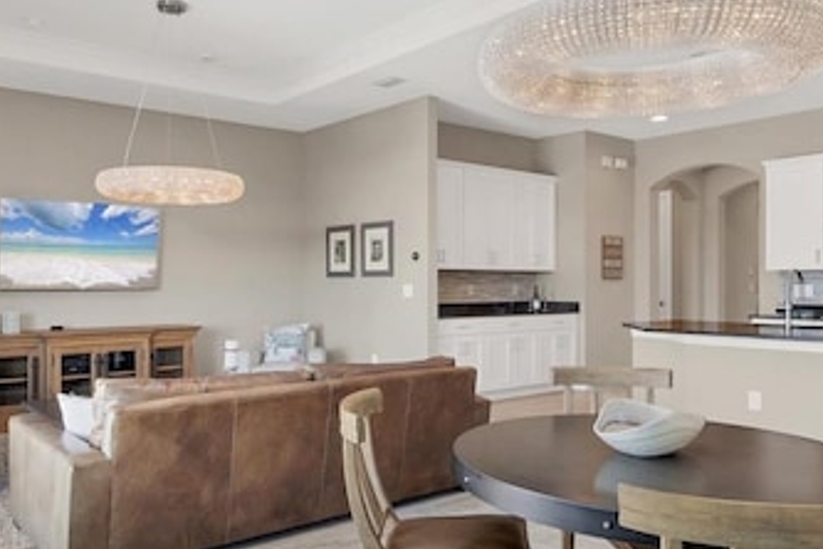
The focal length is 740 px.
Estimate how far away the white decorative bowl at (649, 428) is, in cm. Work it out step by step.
Edges: (596, 415), (697, 438)
True size ≈ 29.0 cm
Size in pixels = √((697 − 596)² + (438 − 415)²) = 104 px
Distance from the camera = focal length × true size ÷ size in pixels = 740 × 29.0 ÷ 104 = 206.3 cm
